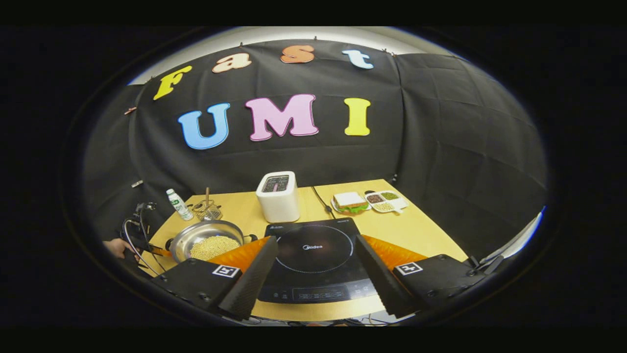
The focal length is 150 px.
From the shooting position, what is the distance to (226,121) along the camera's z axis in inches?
26.83

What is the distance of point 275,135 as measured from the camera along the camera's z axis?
2.517 feet

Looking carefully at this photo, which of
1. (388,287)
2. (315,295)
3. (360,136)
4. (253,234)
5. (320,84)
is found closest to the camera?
(388,287)

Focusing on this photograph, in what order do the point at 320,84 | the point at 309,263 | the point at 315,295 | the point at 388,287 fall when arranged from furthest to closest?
the point at 320,84, the point at 309,263, the point at 315,295, the point at 388,287

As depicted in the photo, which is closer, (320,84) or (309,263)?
(309,263)

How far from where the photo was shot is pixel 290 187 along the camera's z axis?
0.482 m

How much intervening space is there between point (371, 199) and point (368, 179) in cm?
41.8

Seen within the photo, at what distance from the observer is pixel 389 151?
0.900m

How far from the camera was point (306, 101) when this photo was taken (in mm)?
673

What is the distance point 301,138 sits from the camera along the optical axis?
790 mm

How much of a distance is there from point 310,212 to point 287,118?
0.576 metres

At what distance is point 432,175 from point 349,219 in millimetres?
761

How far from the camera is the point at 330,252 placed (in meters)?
0.331

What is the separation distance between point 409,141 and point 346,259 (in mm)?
966

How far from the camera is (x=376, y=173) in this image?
97.8cm

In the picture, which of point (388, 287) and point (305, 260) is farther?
point (305, 260)

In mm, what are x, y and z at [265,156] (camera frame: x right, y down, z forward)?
(-287, -218, 834)

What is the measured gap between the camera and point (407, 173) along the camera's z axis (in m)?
0.920

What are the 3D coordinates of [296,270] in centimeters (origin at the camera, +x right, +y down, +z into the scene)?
(-4.0, 20.9, 28.2)

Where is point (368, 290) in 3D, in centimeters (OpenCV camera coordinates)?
(11.0, 23.5, 20.7)

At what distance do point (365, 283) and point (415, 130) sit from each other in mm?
1026

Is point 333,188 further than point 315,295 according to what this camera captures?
Yes

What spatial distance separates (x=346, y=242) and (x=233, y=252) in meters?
0.319
